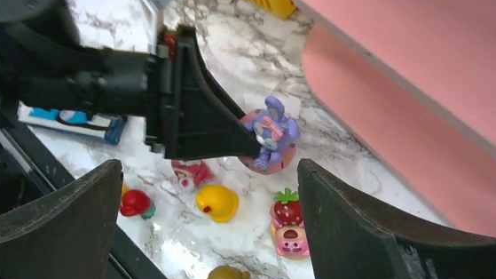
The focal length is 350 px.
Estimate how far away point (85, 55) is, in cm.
26.6
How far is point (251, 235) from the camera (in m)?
0.401
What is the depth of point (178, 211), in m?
0.444
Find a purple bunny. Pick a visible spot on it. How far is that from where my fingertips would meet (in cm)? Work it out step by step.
Where the fingertips would meet: at (209, 168), depth: about 14.9 cm
Purple bunny: at (277, 132), depth: about 29.7 cm
Forward = object depth - fingertip depth = 29.7 - 14.9 = 14.8 cm
Right of the fingertips: about 5.2 cm
Down from the fingertips: about -1.0 cm
Total distance = sqrt(forward^2 + right^2 + down^2) = sqrt(14.8^2 + 5.2^2 + (-1.0)^2) = 15.7 cm
